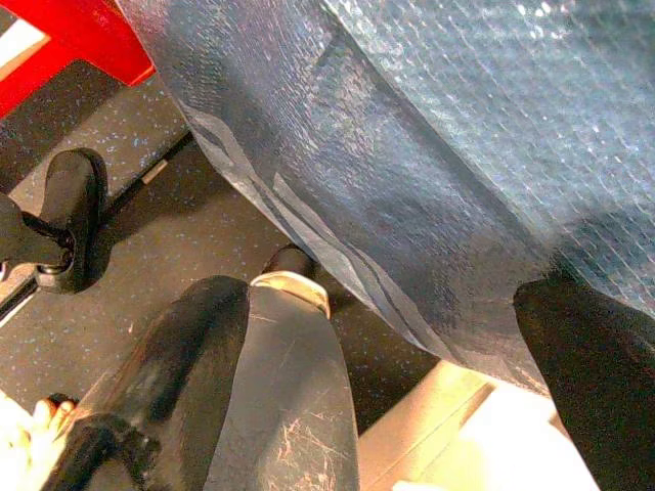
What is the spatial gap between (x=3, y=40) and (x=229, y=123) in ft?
1.81

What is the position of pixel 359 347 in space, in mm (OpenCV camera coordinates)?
(45, 157, 610)

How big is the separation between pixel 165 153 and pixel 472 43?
56.8cm

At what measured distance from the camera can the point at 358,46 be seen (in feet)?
0.28

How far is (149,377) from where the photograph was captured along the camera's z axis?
60 millimetres

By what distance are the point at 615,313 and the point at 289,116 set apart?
0.11 meters

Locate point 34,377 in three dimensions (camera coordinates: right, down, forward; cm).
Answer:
(-42.8, 20.0, 59.9)

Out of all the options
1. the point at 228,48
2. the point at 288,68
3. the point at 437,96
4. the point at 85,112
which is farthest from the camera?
the point at 85,112

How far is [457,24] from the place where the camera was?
7.0 cm

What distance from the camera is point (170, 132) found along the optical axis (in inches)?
22.41

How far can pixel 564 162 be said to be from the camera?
0.07 m

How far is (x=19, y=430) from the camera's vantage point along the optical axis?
1.959 feet

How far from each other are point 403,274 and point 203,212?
0.47m

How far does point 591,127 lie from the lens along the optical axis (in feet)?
0.23

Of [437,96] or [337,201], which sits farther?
[337,201]

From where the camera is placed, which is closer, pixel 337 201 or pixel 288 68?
pixel 288 68

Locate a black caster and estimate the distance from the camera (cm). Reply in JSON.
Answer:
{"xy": [62, 215], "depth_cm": 53.7}

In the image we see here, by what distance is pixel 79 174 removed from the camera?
21.71 inches
